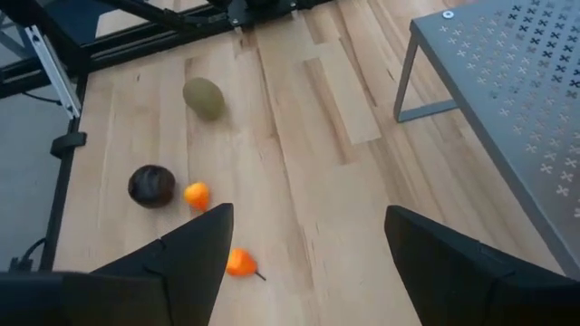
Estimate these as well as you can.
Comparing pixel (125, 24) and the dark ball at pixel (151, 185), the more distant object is pixel (125, 24).
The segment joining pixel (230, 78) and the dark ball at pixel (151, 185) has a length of twenty-three centimetres.
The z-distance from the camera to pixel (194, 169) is forty-two centimetres.
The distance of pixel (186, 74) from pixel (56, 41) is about twenty-three centimetres.
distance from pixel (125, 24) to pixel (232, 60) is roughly twenty-nine centimetres
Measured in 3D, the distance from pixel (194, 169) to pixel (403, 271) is thirty-seven centimetres.
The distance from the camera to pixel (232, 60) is fifty-one centimetres.
